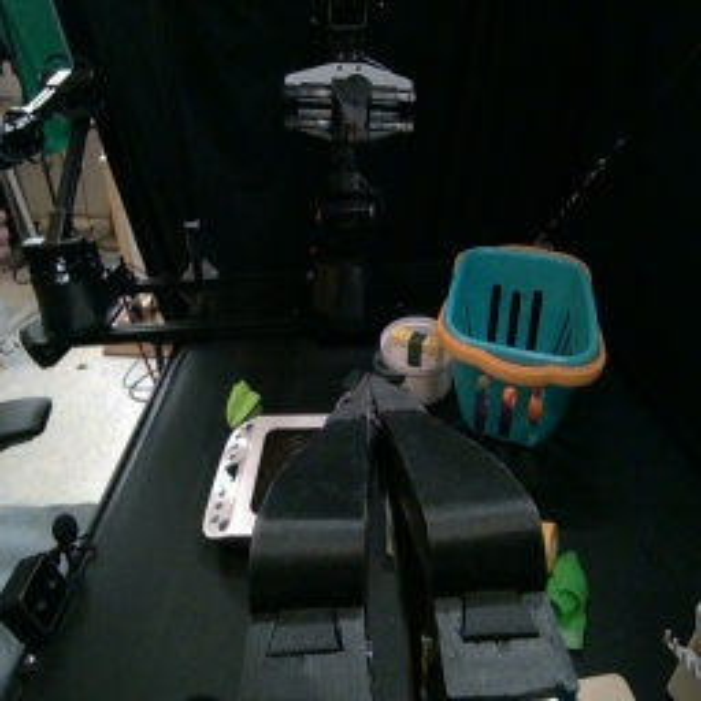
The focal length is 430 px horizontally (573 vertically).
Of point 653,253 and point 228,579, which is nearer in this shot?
point 228,579

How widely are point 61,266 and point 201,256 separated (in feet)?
0.88

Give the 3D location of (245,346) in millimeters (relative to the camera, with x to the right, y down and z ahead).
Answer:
(-204, -2, 818)

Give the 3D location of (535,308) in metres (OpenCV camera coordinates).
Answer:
(0.283, -0.046, 0.663)

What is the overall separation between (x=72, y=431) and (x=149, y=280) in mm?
1828

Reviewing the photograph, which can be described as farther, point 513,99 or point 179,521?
point 513,99

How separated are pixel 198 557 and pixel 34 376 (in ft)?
9.80

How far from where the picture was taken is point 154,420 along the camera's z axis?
660mm

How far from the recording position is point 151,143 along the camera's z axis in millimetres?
863

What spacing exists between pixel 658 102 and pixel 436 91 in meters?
0.36

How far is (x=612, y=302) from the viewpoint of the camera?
0.73 metres

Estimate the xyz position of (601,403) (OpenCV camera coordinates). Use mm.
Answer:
(382, 64, 657)

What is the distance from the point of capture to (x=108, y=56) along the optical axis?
2.587 ft

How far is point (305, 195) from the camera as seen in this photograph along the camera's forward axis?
90.8cm

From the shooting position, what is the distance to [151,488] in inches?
21.93

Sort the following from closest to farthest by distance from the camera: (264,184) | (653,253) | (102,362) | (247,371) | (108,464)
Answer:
(653,253) → (247,371) → (264,184) → (108,464) → (102,362)

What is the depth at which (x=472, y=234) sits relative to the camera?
91.4 centimetres

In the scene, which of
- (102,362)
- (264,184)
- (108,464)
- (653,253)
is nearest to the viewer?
(653,253)

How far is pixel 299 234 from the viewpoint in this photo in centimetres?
94.3

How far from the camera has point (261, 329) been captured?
2.758 ft

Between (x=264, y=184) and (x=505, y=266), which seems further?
(x=264, y=184)

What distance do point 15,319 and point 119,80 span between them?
9.698 ft

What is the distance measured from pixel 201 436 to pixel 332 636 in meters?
0.60
